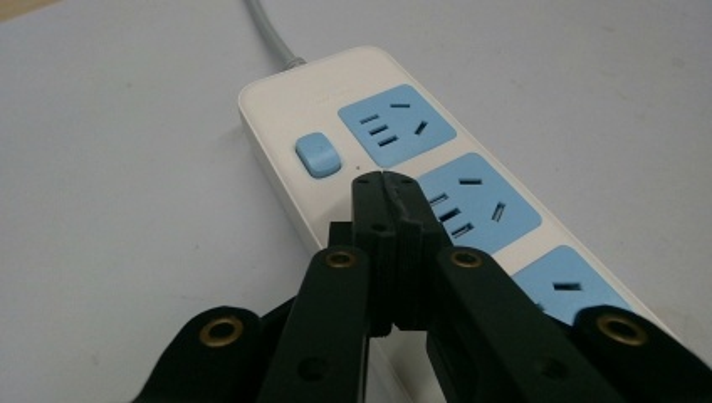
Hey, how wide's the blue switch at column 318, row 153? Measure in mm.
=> 12
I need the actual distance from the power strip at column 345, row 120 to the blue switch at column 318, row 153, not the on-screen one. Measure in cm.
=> 2.1
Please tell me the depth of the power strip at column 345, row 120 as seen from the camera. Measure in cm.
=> 13.8
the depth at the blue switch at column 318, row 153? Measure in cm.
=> 12.6
